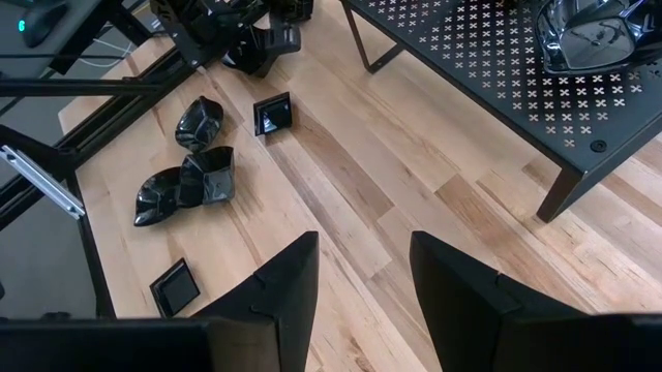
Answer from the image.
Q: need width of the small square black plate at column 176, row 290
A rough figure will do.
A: ~6 cm
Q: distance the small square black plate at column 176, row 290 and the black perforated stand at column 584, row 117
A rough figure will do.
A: ~49 cm
